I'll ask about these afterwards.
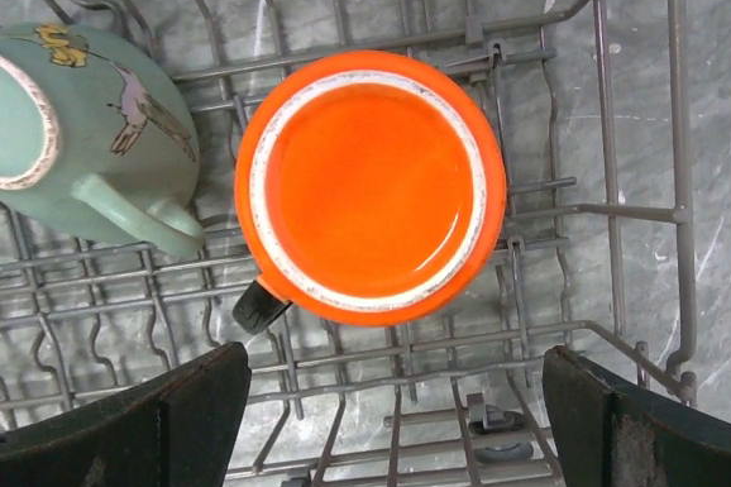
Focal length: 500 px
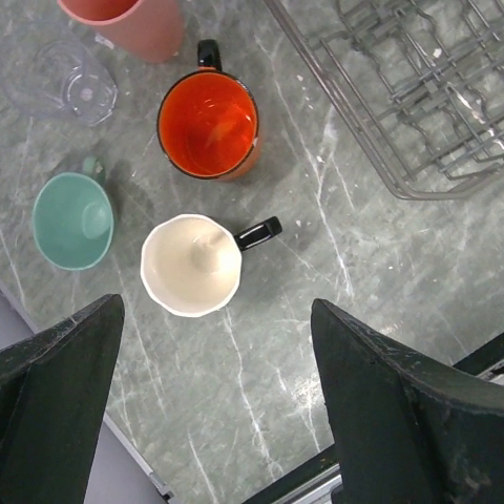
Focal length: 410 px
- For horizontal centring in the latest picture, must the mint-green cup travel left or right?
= right
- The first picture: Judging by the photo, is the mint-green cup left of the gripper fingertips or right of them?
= left
